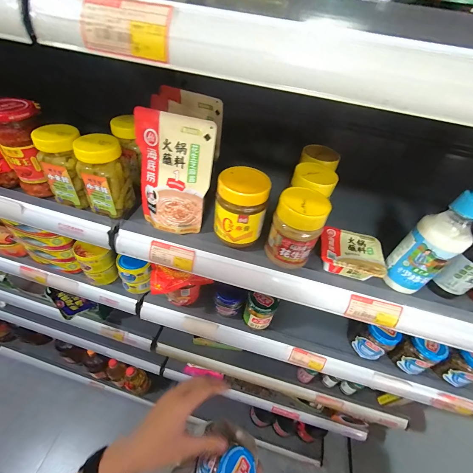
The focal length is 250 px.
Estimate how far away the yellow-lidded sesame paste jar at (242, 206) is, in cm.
36.5
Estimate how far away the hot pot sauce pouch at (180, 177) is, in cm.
36.3
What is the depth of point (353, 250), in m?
0.364
